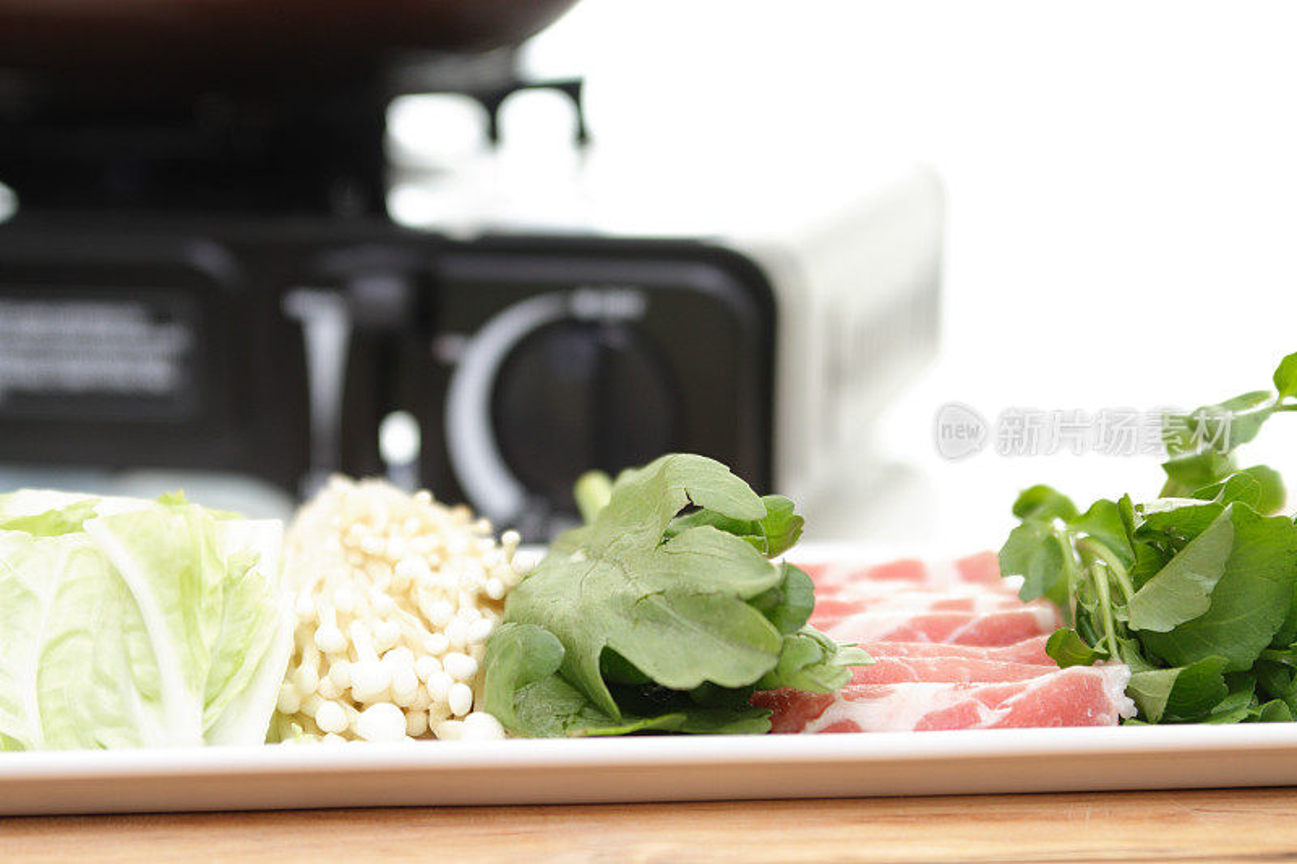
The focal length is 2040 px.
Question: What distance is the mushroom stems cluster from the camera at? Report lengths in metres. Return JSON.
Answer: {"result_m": 0.527}

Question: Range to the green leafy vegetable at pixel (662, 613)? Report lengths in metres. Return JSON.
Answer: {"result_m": 0.480}

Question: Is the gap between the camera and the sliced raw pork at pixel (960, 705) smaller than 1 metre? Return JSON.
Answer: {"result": true}

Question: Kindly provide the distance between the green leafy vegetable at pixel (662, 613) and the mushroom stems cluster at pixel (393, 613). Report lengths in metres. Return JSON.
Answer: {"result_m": 0.084}

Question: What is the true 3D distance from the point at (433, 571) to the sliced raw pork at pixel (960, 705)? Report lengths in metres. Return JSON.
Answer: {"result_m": 0.147}

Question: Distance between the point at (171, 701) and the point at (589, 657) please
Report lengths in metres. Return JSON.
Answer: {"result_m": 0.101}

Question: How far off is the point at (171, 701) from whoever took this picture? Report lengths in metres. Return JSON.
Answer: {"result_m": 0.487}

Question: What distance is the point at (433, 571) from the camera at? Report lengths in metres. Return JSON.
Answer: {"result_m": 0.549}

